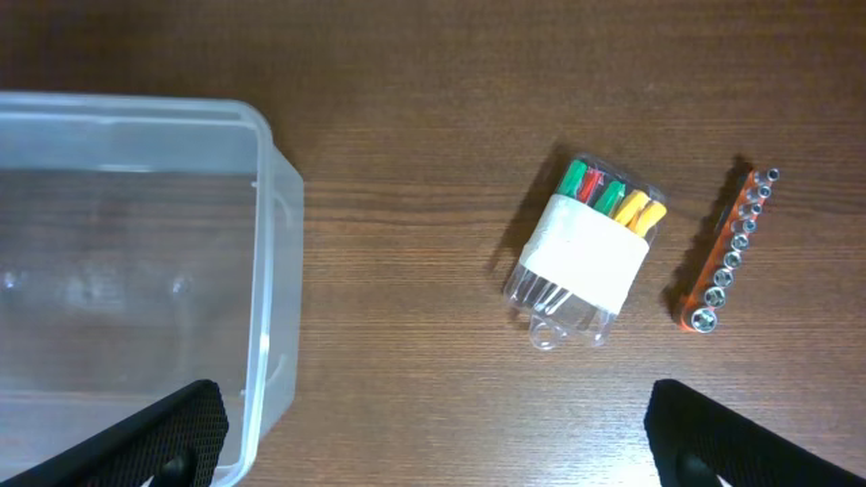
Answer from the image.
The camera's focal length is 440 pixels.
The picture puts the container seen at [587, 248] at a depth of 10.9 in.
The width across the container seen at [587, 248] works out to 2.8 in.
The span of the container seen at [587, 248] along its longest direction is 5.2 in.
